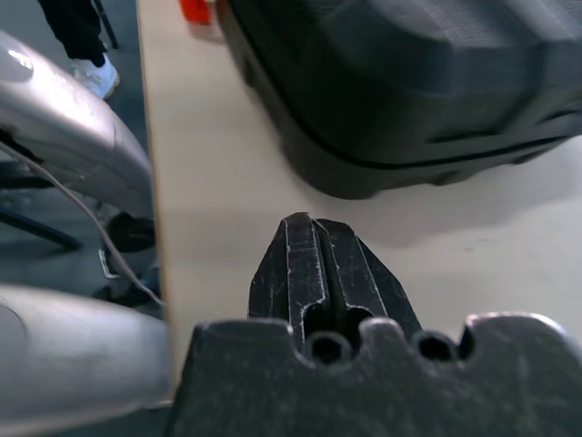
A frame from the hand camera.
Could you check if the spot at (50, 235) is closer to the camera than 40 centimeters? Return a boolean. False
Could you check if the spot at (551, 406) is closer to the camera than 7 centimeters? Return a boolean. True
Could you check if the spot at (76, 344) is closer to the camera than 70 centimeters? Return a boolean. True
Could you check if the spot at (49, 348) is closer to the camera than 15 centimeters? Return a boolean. False
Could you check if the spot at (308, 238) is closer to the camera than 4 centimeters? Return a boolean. False
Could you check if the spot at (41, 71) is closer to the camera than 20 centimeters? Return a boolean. False
